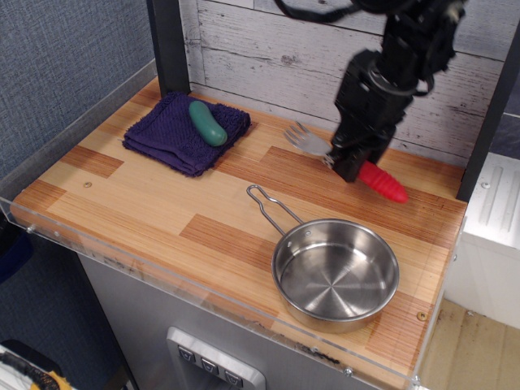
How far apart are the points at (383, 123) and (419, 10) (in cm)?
11.8
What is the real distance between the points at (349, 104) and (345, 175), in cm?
7.0
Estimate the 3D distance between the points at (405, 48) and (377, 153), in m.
0.122
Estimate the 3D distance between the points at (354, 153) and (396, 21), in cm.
10.9
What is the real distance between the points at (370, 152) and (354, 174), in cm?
3.3
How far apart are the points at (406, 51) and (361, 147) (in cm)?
9.0
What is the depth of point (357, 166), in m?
0.431
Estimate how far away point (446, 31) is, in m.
0.331
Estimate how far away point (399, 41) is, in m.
0.354
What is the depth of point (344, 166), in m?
0.448
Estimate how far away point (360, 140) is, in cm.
41.6
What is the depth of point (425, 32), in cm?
36.4
